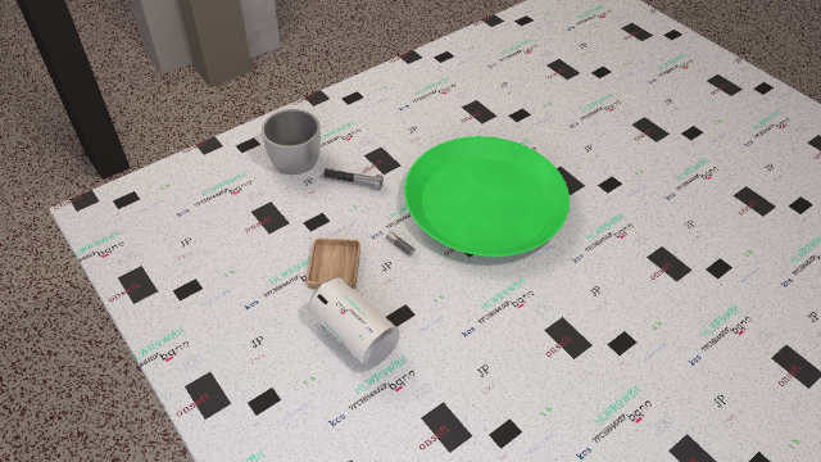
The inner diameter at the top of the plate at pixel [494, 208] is 260 millimetres.
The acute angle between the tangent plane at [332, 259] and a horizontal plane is 0°.
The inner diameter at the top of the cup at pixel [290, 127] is 88 millimetres.
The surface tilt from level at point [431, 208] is 1°.
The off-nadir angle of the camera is 41°.
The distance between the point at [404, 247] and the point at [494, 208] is 171 millimetres.
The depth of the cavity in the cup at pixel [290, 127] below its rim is 63 millimetres.
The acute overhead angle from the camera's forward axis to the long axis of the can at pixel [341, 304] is 46°.
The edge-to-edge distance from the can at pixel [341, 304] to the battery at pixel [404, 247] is 120 millimetres.
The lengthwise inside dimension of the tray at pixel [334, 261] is 82 millimetres.
